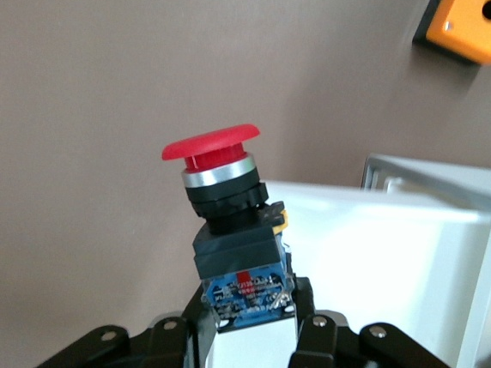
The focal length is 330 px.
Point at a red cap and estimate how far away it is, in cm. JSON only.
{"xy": [212, 146], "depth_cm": 12.2}
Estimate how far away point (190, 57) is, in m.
0.37
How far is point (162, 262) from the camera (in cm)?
41.7
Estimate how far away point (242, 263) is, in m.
0.13
